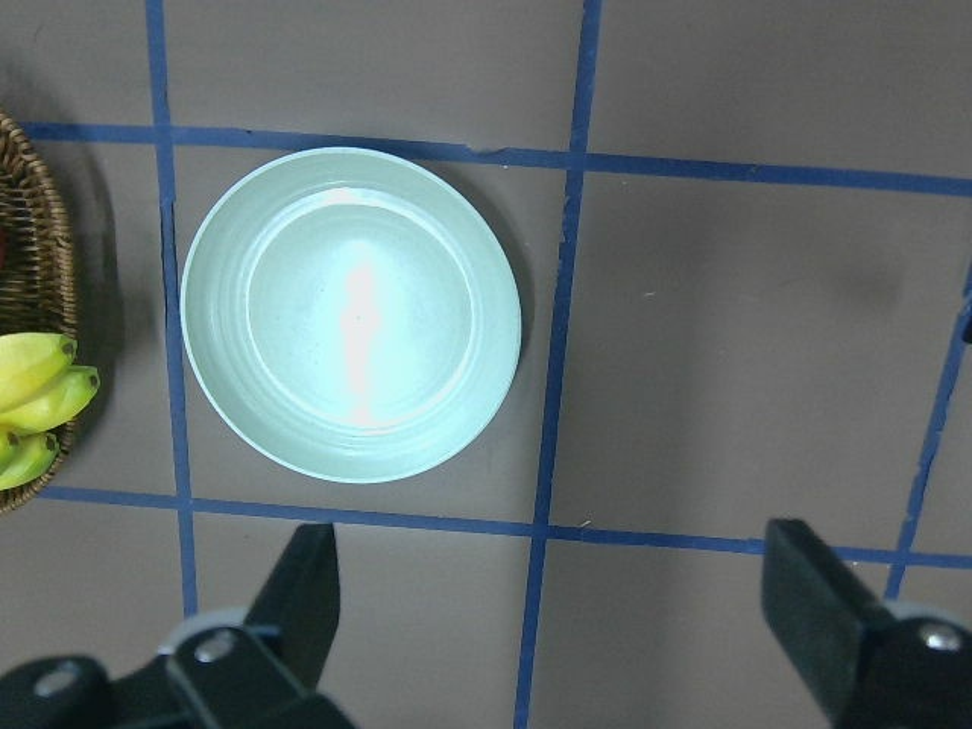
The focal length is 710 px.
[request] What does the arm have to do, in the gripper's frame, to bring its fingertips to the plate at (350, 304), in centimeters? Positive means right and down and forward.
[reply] [-10.5, -1.8, 26.8]
